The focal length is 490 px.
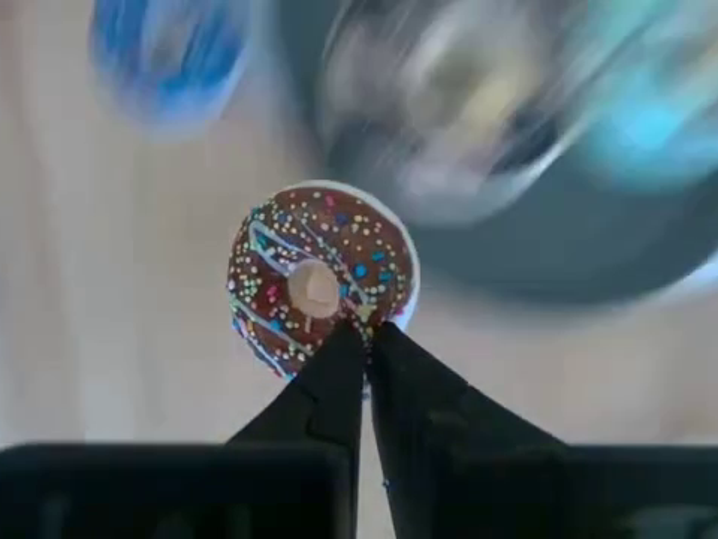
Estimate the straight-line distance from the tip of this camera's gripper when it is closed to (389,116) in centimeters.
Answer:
6.8

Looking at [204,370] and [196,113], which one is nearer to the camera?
[196,113]

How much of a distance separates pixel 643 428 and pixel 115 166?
237mm

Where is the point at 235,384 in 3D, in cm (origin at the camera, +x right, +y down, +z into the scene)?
(-4.6, 4.3, 17.8)

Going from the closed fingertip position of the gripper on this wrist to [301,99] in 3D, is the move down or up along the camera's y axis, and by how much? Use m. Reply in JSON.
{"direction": "up", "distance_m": 0.069}

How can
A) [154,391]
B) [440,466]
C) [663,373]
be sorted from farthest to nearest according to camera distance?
1. [663,373]
2. [154,391]
3. [440,466]

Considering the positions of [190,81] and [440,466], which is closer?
[440,466]

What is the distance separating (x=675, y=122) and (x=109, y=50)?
0.173 m

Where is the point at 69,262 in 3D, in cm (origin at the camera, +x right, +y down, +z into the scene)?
(-9.9, -0.2, 15.8)

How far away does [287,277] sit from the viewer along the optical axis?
0.107 metres

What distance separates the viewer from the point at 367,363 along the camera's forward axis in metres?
0.089

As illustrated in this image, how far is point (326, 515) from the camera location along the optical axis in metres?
0.035

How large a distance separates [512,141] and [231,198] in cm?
9.2

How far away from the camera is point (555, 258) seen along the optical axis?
0.179 meters

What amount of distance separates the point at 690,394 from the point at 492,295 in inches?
4.72

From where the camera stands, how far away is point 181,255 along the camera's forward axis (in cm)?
16.7

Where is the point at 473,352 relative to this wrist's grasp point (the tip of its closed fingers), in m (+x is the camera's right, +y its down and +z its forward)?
(0.042, 0.014, 0.082)

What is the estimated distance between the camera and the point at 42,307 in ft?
0.521

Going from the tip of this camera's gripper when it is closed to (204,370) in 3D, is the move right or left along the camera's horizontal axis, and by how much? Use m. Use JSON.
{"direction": "left", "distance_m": 0.060}

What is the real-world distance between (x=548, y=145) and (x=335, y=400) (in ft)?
0.367

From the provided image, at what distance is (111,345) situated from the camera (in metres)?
0.168

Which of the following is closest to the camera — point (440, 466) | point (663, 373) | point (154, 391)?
point (440, 466)

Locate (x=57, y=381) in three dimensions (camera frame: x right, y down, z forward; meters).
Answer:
(-0.108, 0.040, 0.165)

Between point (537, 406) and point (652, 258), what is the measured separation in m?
0.072

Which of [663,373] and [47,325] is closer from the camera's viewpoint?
[47,325]

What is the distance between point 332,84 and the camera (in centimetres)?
14.2

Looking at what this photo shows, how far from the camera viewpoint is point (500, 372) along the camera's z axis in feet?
0.644
